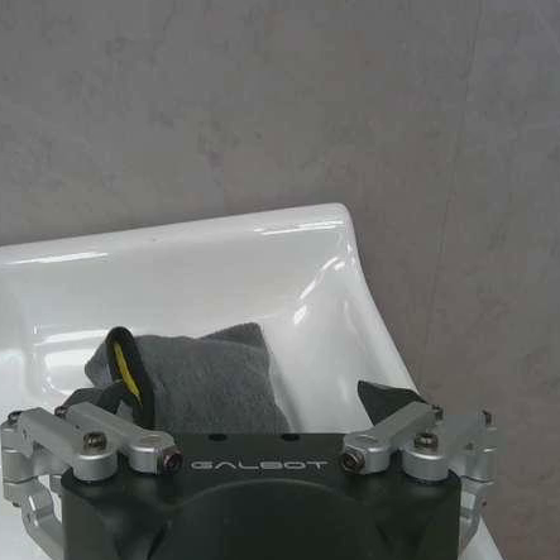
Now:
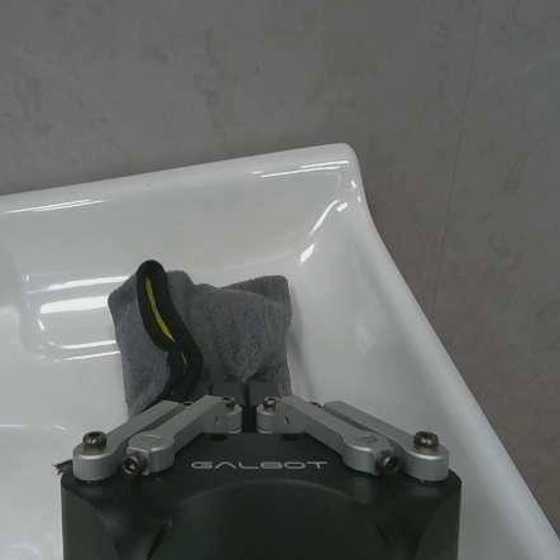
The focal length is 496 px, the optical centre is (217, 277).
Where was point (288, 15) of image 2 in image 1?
[289, 88]
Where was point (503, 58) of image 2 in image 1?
[489, 128]
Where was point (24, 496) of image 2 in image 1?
[28, 544]
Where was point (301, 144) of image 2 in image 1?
[298, 202]
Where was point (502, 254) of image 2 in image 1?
[489, 304]
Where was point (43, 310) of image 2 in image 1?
[49, 357]
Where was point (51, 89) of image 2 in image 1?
[63, 149]
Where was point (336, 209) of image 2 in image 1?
[333, 268]
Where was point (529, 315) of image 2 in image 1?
[515, 361]
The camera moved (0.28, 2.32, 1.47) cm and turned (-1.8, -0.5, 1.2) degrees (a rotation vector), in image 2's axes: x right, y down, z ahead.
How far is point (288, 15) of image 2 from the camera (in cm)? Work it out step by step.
Match in image 1: (289, 88)
Lens distortion: small
Corrected for the turn = (289, 88) rotated by (1.8, 0.5, -1.2) degrees = (290, 68)
Parallax in y = 68 - 15 = 53 px
Pixels from centre = 68 - 277 = -209 px
Depth = (focal length * move down - pixels from centre * move ahead) / parallax = (496 * 2.32 - (-209) * 1.47) / 53 = (1150.72 - (-307.23)) / 53 = 1457.95 / 53 = 27.5 cm
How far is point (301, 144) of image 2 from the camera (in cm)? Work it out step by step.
Match in image 1: (298, 202)
Lens distortion: small
Corrected for the turn = (298, 202) rotated by (1.8, 0.5, -1.2) degrees = (301, 184)
Parallax in y = 184 - 144 = 40 px
Pixels from centre = 184 - 277 = -93 px
Depth = (focal length * move down - pixels from centre * move ahead) / parallax = (496 * 2.32 - (-93) * 1.47) / 40 = (1150.72 - (-136.71)) / 40 = 1287.43 / 40 = 32.2 cm
